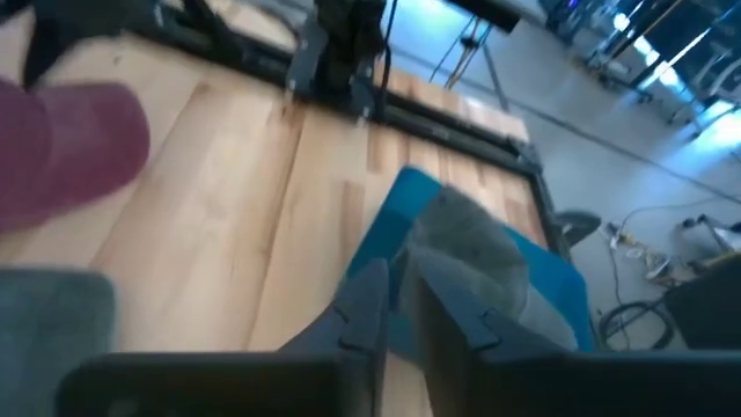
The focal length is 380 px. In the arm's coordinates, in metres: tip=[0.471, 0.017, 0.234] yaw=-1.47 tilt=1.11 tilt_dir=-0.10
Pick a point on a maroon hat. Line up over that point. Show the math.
Maroon hat: at (73, 126)
Where the gripper would land: below the image
Error right in the image: about -0.200 m
Error up in the image: about 0.197 m
Image right, in the arm's axes = (cos(yaw), sin(yaw)) = (cos(-1.47), sin(-1.47)) = (0.101, -0.995)
Image up, in the arm's axes = (-sin(yaw), cos(yaw)) = (0.995, 0.101)
Move = error right * image right + error up * image up = -0.200 * (0.101, -0.995) + 0.197 * (0.995, 0.101) = (0.176, 0.219) m
Target = tip + move = (0.471, 0.017) + (0.176, 0.219) = (0.647, 0.236) m
Distance to move = sqrt(0.176^2 + 0.219^2) = 0.281 m
Already lined up (within 0.02 m)? 0.281 >= 0.02, so no
